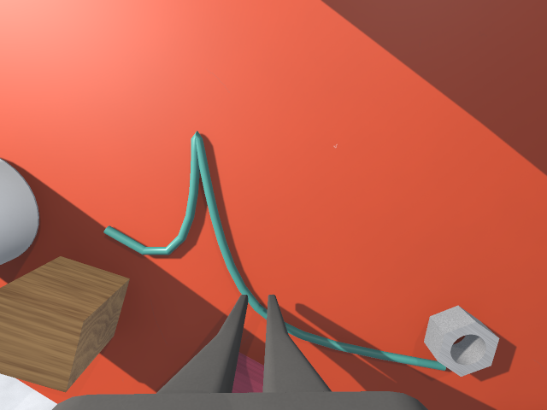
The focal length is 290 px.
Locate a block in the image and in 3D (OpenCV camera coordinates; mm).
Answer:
(52, 322), at (-102, 55, 136)

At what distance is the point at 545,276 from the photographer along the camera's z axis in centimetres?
17.1

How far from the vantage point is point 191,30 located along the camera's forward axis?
0.479ft

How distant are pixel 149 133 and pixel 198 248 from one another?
0.228 feet

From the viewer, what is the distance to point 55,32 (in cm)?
14.8

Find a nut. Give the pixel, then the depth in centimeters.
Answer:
(466, 349), 17.5 centimeters

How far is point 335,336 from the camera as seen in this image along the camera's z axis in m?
0.18

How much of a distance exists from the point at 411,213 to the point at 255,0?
0.14 m

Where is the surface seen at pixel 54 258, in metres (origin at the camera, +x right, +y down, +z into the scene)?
(-0.131, 0.032, 0.175)

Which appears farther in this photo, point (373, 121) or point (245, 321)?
point (245, 321)

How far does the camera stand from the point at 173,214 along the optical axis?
167mm

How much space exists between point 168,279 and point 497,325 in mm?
209

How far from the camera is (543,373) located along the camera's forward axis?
186 millimetres

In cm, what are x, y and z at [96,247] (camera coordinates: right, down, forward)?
(-10.5, 2.5, 17.3)

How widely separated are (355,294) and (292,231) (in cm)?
5.7

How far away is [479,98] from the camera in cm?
15.0

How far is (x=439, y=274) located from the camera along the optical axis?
0.17 m
